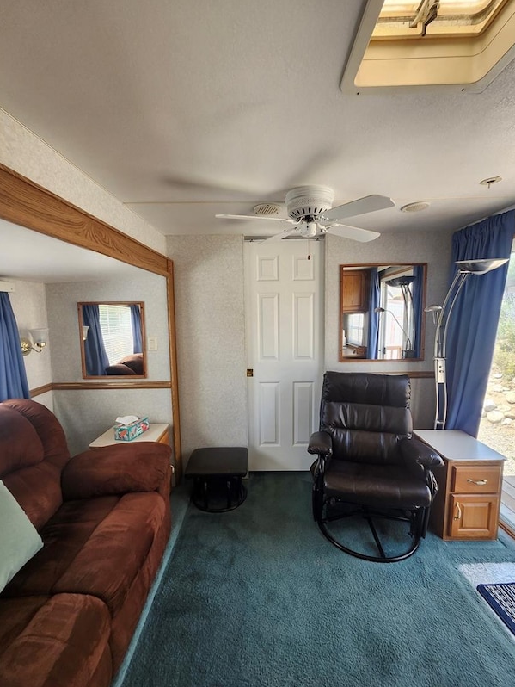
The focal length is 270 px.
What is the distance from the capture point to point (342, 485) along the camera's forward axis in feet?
6.09

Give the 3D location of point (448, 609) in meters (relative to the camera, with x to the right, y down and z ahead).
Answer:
(1.03, 1.44, 1.46)

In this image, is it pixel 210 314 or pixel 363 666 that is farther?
pixel 210 314

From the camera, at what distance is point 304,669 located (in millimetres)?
1233

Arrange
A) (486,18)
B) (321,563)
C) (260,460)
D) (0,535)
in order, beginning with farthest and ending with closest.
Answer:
1. (260,460)
2. (321,563)
3. (0,535)
4. (486,18)

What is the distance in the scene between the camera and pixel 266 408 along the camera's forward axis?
2.78 meters

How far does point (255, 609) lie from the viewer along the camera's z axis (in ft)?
4.87

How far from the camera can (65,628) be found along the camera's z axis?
1005 millimetres

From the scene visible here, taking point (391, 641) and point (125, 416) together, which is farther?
point (125, 416)

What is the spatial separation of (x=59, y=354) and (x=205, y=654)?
2.45m

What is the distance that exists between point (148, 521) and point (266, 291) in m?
2.00

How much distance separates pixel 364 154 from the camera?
4.17ft

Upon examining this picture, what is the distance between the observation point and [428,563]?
1.74m

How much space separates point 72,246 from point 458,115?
1748 millimetres

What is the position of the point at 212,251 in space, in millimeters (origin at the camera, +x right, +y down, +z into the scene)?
(-415, -852, 2564)

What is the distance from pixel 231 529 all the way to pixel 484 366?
2.28 m

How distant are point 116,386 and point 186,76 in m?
2.39

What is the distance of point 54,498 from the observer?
1.66m

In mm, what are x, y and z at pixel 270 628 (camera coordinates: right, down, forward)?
(67, 1455, 1392)

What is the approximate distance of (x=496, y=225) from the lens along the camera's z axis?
1996mm

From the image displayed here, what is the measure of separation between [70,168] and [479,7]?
1.62m

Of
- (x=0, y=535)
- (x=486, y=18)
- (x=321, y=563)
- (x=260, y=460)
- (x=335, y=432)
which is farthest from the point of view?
(x=260, y=460)
